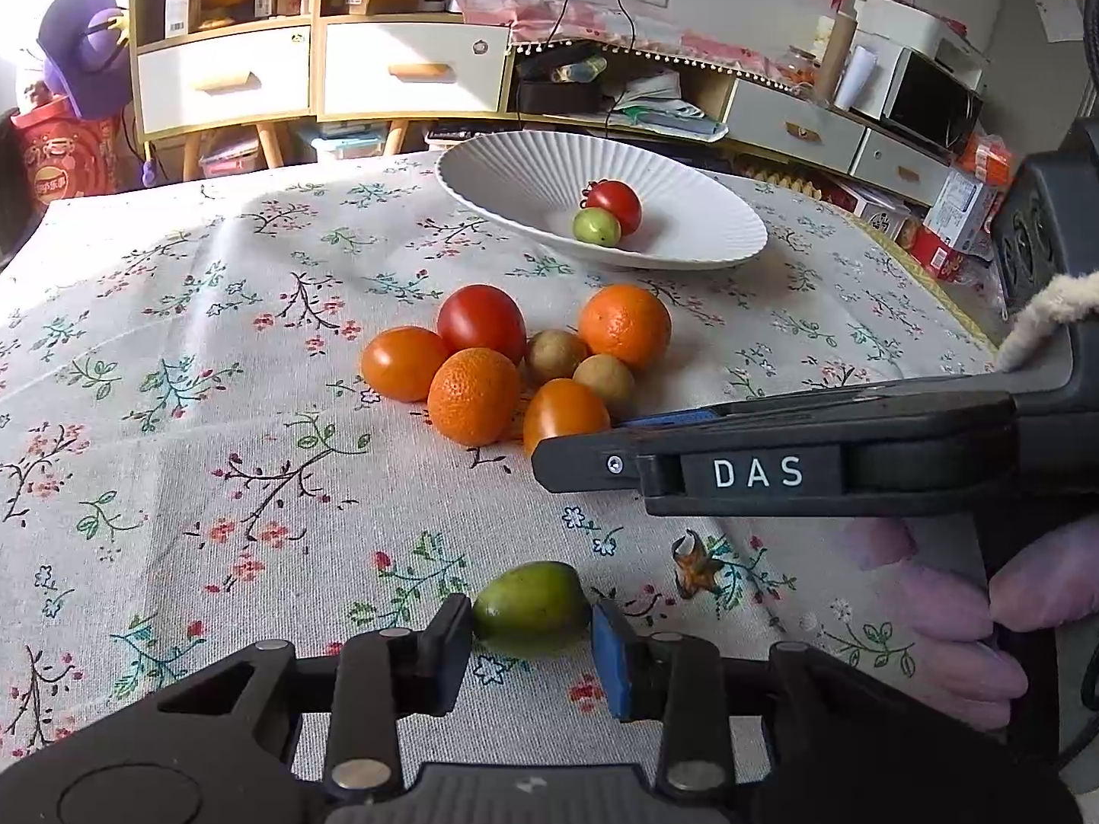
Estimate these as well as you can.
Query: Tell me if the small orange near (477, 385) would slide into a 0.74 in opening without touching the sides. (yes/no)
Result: No
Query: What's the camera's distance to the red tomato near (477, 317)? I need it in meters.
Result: Approx. 0.21 m
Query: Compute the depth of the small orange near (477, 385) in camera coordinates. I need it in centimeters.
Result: Approx. 18 cm
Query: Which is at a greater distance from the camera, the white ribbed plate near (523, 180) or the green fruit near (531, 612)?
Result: The white ribbed plate
